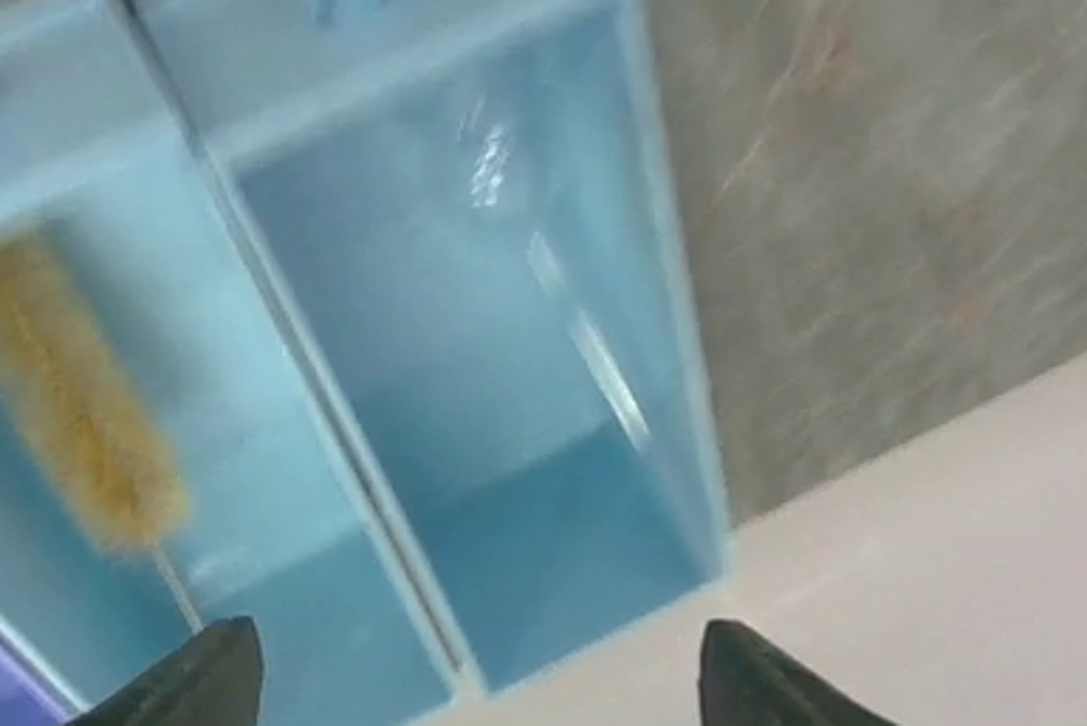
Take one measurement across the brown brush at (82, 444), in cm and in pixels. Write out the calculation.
True span ≈ 2.4 cm
Edges: (43, 470), (142, 405)
Span in pixels = √((142 − 43)² + (470 − 405)²) = 118 px
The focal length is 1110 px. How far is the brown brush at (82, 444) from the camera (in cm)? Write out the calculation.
Depth = focal length × true span ÷ span in pixels = 1110 × 2.4 ÷ 118 = 22.6 cm
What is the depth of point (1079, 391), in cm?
44.4
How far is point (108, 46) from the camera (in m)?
0.190
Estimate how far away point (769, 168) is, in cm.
30.5
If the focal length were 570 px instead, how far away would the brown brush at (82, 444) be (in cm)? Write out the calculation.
Depth = focal length × true span ÷ span in pixels = 570 × 2.4 ÷ 118 = 11.6 cm
